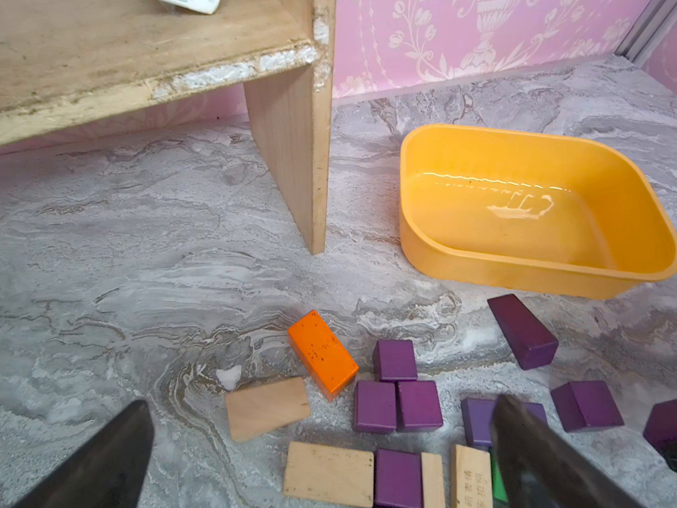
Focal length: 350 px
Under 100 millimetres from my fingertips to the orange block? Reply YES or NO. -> NO
